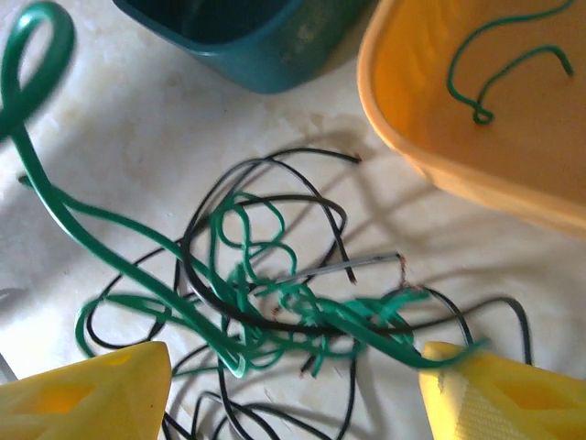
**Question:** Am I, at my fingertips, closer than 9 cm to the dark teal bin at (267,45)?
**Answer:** no

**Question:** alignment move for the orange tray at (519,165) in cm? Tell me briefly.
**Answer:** Shift it 11.1 cm to the right and 2.2 cm up.

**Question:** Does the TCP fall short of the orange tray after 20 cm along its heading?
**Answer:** no

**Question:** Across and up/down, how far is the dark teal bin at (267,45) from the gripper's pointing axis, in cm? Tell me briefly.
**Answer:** It's 1.3 cm to the left and 7.5 cm up.

